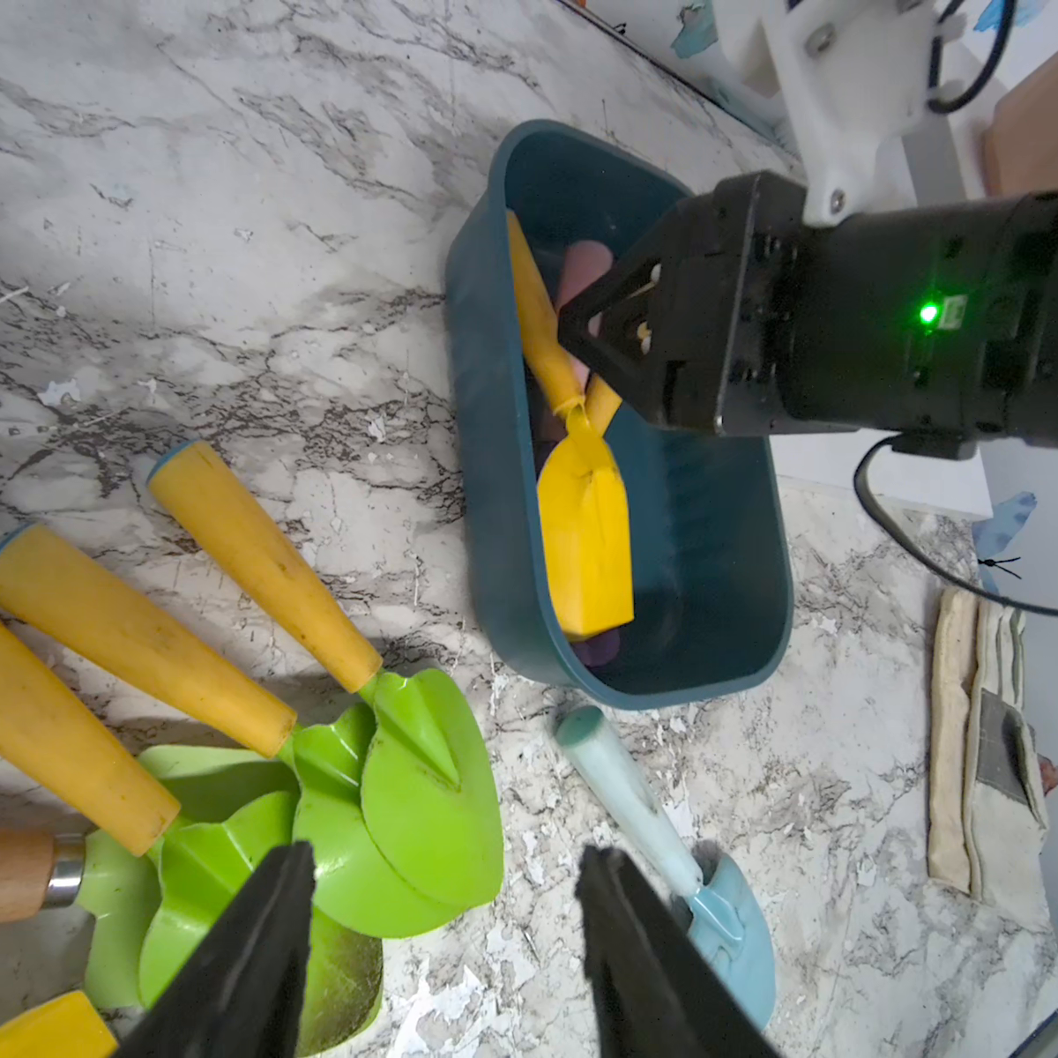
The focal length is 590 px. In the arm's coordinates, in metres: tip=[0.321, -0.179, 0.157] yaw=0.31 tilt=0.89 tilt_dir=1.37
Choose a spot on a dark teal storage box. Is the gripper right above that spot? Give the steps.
Dark teal storage box: pixel (704, 641)
Where the gripper would land: (253, 796)
Offset right in the image ≈ 0.226 m
Offset up in the image ≈ 0.059 m
Image right, in the arm's axes = (cos(yaw), sin(yaw)) = (cos(0.31), sin(0.31)) = (0.952, 0.305)
Image up, in the arm's axes = (-sin(yaw), cos(yaw)) = (-0.305, 0.952)
Move = offset right · image right + offset up · image up = 0.226 · (0.952, 0.305) + 0.059 · (-0.305, 0.952) = (0.197, 0.125) m
Goal = tip + move = (0.321, -0.179) + (0.197, 0.125) = (0.518, -0.054) m
Distance to move = √(0.197² + 0.125²) = 0.233 m
Lined up (within 0.02 m)? 0.233 ≥ 0.02, so no
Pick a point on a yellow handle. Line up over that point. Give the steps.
Yellow handle: pixel (198, 490)
Where the gripper would land: (253, 796)
Offset right in the image ≈ -0.027 m
Offset up in the image ≈ 0.092 m
Image right, in the arm's axes = (cos(yaw), sin(yaw)) = (cos(0.31), sin(0.31)) = (0.952, 0.305)
Image up, in the arm's axes = (-sin(yaw), cos(yaw)) = (-0.305, 0.952)
Move = offset right · image right + offset up · image up = -0.027 · (0.952, 0.305) + 0.092 · (-0.305, 0.952) = (-0.054, 0.079) m
Goal = tip + move = (0.321, -0.179) + (-0.054, 0.079) = (0.267, -0.100) m
Distance to move = √((-0.054)² + 0.079²) = 0.096 m
Lined up before the move (within 0.02 m)? 0.096 ≥ 0.02, so no
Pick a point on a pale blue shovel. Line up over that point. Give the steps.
Pale blue shovel: pixel (727, 931)
Where the gripper would land: (253, 796)
Offset right in the image ≈ 0.250 m
Offset up in the image ≈ -0.077 m
Image right, in the arm's axes = (cos(yaw), sin(yaw)) = (cos(0.31), sin(0.31)) = (0.952, 0.305)
Image up, in the arm's axes = (-sin(yaw), cos(yaw)) = (-0.305, 0.952)
Move = offset right · image right + offset up · image up = 0.250 · (0.952, 0.305) + (-0.077) · (-0.305, 0.952) = (0.261, 0.003) m
Goal = tip + move = (0.321, -0.179) + (0.261, 0.003) = (0.582, -0.176) m
Distance to move = √(0.261² + 0.003²) = 0.261 m
Lined up before the move (within 0.02 m)? 0.261 ≥ 0.02, so no
